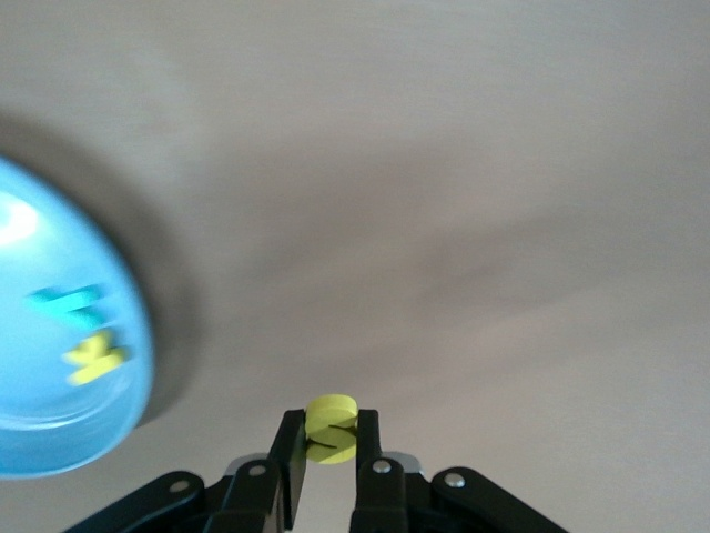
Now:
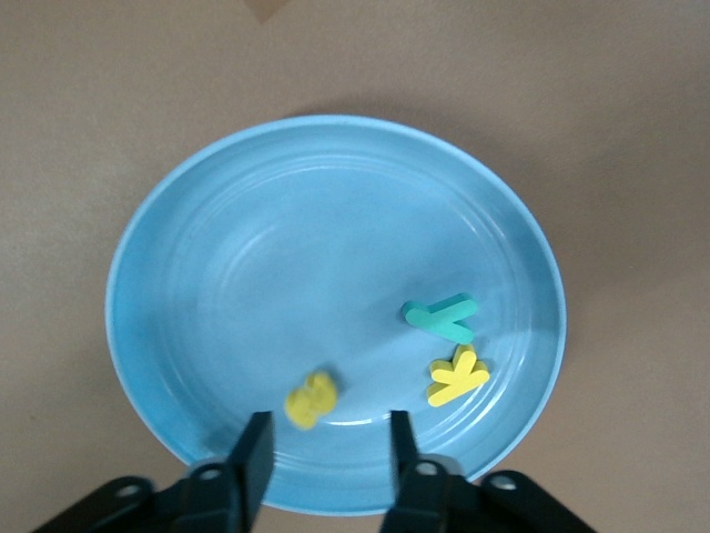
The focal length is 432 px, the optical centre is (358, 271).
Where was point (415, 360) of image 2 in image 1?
[59, 341]
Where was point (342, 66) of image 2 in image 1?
out of view
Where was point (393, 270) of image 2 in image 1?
[16, 260]
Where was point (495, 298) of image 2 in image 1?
[110, 292]
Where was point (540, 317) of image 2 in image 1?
[134, 312]
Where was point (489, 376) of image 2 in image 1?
[124, 362]
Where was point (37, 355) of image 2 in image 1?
out of view
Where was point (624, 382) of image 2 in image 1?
[259, 377]
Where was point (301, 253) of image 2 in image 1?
out of view
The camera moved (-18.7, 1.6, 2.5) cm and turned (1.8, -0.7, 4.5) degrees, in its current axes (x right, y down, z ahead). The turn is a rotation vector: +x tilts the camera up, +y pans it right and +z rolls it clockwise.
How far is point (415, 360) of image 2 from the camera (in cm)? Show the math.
Same point in image 1: (59, 341)
Lens distortion: small
Corrected for the turn = (59, 341) rotated by (-1.8, 0.7, -4.5) degrees = (72, 377)
Disparity in x = 72 - 415 = -343 px
Pixels from centre = 72 - 358 = -286 px
Depth = (focal length × move right - pixels from centre × move ahead) / disparity = (432 × (-18.7) - (-286) × 2.5) / (-343) = (-8078.4 - (-715)) / (-343) = -7363.4 / (-343) = 21.5 cm
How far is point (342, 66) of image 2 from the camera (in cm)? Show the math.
Same point in image 1: out of view, so can't triangulate
Depth ≈ 16.8 cm
